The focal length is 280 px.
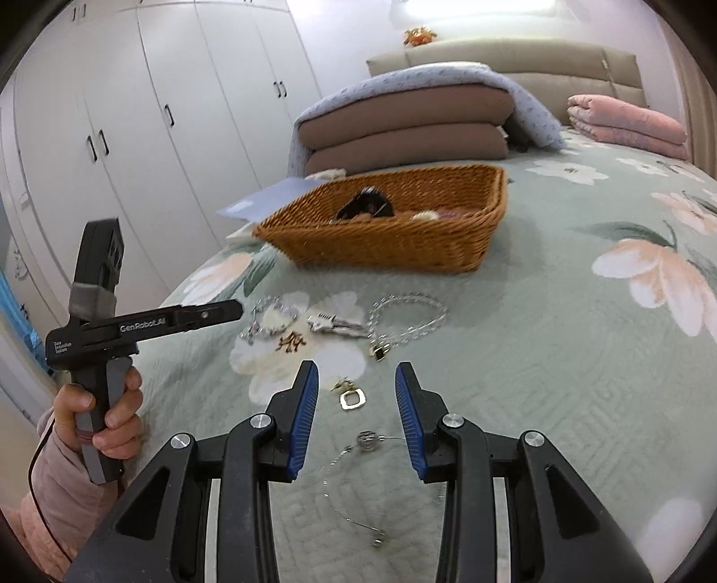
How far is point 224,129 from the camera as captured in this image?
1.144m

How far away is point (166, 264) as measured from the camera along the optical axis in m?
1.000

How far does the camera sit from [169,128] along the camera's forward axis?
2.859 ft

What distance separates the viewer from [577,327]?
150 mm

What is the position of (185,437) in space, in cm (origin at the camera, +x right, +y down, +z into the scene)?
(-5.3, 4.2, 6.4)

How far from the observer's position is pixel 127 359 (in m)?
0.160

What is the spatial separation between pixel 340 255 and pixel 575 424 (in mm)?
262

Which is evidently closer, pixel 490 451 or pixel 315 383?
pixel 490 451

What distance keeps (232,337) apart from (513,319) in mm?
261

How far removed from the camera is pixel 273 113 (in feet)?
4.610

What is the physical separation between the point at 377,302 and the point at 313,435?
128mm

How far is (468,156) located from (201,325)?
70.3 centimetres

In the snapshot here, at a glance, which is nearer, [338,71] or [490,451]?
[490,451]

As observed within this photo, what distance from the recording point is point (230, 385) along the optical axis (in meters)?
0.209

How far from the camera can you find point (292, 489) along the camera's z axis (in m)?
0.127

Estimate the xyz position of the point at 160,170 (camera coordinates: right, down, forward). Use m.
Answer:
(-0.878, -0.572, 0.892)

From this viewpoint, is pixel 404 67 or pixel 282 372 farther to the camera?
pixel 404 67

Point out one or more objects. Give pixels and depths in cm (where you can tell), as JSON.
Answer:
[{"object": "thin wire necklace", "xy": [358, 484]}, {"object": "gold square earring", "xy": [352, 396], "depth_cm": 17.2}, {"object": "crystal necklace", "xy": [408, 318]}]
